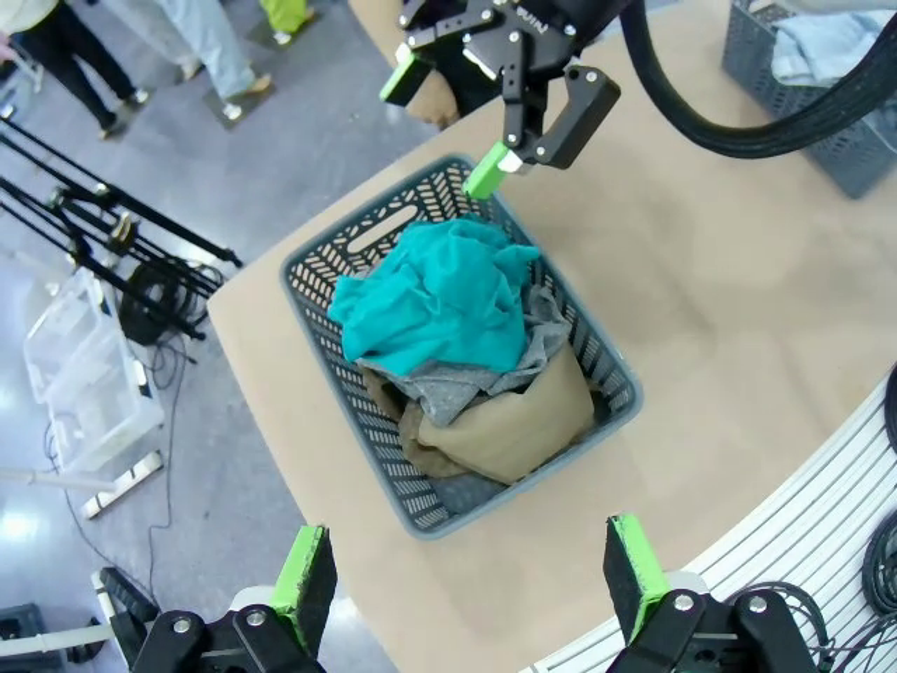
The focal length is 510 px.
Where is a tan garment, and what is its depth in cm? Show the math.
Pixel: (506, 435)
Edges: (452, 458), (588, 389)
Size in pixels = sqrt((588 - 452)^2 + (458 - 389)^2) = 153 px
True size: about 13.8 cm
Depth = focal length * true size / size in pixels = 510 * 13.8 / 153 = 46.0 cm
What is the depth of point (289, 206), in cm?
171.2
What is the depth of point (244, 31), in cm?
209.5
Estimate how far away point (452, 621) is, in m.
0.480
